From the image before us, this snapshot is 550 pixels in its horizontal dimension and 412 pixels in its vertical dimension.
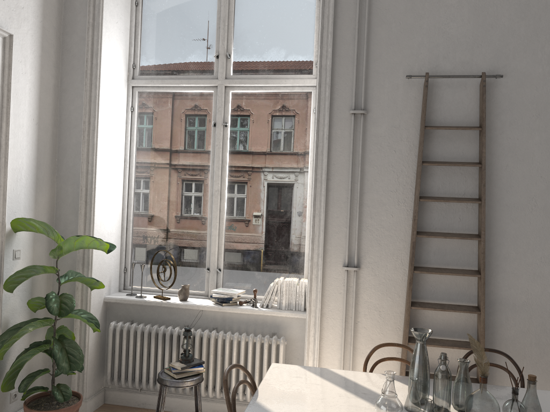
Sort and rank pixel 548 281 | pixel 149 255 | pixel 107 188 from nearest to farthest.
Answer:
pixel 548 281 < pixel 107 188 < pixel 149 255

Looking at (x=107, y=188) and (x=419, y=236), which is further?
(x=107, y=188)

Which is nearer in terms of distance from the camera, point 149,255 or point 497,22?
point 497,22

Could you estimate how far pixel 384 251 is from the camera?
3517mm

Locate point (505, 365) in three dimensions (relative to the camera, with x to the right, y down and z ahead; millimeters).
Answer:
(1629, 1098, 3371)

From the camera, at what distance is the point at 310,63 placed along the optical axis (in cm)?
413

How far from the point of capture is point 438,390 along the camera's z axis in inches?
93.5

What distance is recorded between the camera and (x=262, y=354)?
3954 millimetres

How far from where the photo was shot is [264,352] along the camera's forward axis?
3.76 metres

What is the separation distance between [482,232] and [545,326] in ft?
2.63

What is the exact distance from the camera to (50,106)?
153 inches

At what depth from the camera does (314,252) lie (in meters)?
3.60

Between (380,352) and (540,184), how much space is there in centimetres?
165

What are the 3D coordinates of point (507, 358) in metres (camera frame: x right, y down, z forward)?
(1.50, 0.95, 3.07)

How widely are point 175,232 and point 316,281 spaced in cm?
146

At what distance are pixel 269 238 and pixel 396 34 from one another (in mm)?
1931

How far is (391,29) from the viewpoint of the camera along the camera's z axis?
3515 mm

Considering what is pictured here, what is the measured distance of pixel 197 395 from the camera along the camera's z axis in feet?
12.1

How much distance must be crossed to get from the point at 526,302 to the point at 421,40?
2019 millimetres

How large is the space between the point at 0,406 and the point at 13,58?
8.32 ft

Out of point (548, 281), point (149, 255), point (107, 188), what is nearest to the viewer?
point (548, 281)

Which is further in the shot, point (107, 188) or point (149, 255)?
point (149, 255)

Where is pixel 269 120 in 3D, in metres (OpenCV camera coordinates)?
(-0.04, -0.78, 4.19)
